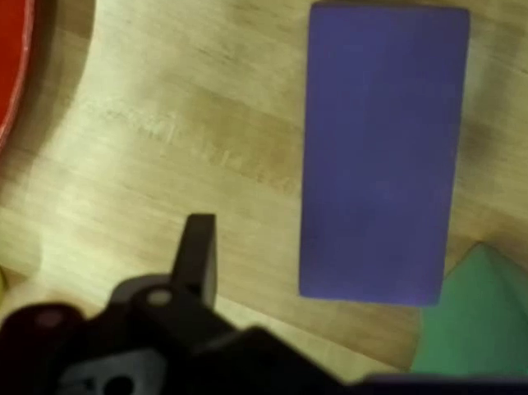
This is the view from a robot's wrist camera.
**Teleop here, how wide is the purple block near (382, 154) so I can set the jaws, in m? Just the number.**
0.04

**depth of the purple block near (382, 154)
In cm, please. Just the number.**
15

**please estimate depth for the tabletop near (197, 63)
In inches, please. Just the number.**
9

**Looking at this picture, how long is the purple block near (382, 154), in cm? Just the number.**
7

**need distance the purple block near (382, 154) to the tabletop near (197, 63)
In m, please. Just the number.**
0.10

